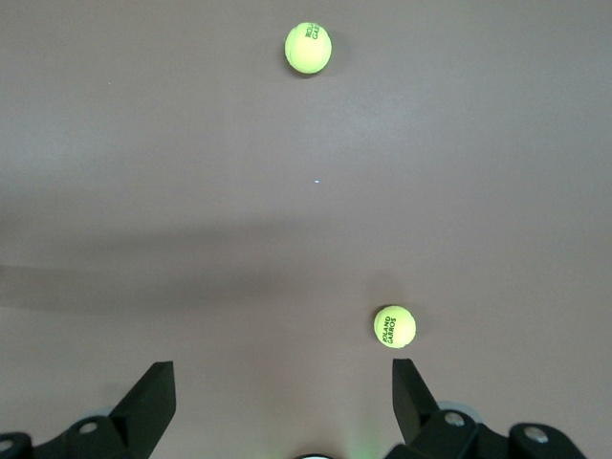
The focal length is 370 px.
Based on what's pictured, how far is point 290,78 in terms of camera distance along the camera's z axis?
58.4 cm

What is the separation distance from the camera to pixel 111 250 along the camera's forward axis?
0.634 m

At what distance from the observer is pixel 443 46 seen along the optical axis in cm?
57.5

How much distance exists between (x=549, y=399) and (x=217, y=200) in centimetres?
71.0

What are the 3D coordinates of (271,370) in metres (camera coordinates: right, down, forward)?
(-0.068, 0.256, 0.676)

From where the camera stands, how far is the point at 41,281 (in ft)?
2.113

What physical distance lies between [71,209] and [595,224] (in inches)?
35.09

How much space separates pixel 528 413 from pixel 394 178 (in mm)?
518

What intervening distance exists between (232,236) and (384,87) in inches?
13.69

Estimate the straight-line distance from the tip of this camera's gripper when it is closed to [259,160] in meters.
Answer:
0.481

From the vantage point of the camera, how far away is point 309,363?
2.208ft

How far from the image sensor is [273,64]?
1.902 feet

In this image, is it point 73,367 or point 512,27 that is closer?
point 512,27

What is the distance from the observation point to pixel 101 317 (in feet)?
2.154

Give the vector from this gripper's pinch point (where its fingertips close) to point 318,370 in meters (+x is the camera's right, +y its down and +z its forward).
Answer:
(0.030, 0.196, 0.512)

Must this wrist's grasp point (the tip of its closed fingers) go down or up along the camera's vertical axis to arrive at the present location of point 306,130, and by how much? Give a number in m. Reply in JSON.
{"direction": "up", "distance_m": 0.222}

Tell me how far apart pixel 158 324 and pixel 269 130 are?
1.291 feet

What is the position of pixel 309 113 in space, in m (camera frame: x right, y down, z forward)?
(0.002, -0.189, 0.593)

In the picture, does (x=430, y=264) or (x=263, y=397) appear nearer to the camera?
(x=430, y=264)

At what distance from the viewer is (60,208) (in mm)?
620

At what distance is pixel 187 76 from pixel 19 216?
37.5 centimetres

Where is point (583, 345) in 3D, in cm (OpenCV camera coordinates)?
(50.1, 20.9, 66.7)

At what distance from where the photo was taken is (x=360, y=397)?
68.6cm

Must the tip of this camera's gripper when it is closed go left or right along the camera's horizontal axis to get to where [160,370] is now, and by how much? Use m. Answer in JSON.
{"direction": "left", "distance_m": 0.043}
